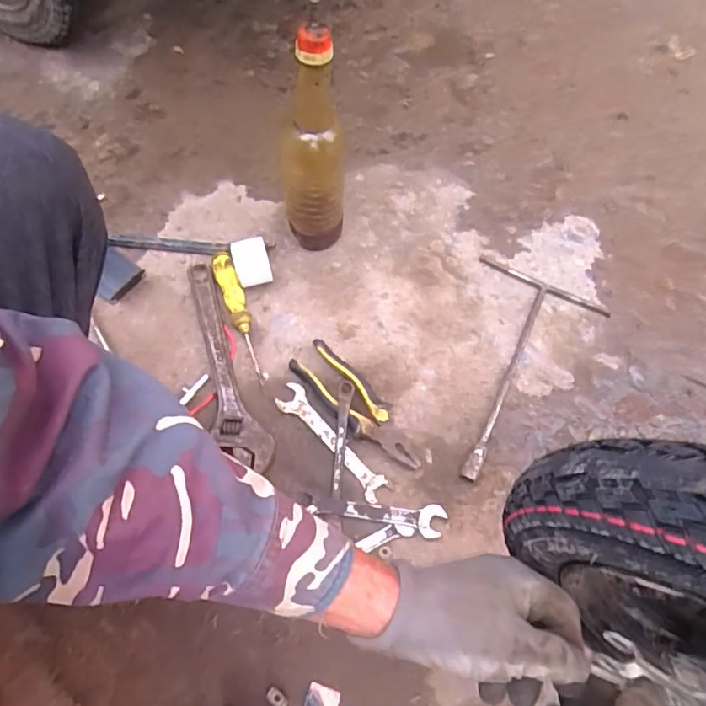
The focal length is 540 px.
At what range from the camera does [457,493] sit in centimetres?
60.5

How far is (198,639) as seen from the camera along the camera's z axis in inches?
21.57

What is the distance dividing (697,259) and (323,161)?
503 millimetres

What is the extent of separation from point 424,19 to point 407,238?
0.42 metres

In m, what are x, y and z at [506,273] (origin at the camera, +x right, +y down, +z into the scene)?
(0.203, -0.105, 0.717)

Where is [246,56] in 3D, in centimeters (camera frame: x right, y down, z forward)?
(-16.8, -46.8, 86.0)

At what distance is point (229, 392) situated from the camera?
64.8cm

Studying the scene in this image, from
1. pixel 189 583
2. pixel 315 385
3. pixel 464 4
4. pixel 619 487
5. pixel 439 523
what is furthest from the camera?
pixel 464 4

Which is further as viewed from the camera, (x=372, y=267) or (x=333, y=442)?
(x=372, y=267)

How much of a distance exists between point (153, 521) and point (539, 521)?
0.717 feet

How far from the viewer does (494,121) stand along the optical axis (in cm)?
82.1

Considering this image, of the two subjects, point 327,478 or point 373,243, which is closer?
point 327,478

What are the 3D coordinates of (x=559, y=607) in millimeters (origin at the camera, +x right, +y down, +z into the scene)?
(135, 166, 354)

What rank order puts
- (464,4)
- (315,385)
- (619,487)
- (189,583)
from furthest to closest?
1. (464,4)
2. (315,385)
3. (189,583)
4. (619,487)

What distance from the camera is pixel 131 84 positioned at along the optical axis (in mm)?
839

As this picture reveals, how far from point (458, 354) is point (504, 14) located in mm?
610

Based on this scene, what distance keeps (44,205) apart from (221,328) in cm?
38.2

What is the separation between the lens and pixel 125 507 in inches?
11.77

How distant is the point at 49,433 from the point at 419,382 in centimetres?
45.1

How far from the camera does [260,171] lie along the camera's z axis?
2.534 ft

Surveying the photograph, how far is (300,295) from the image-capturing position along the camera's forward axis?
2.330 ft

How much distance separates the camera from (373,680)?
537 mm
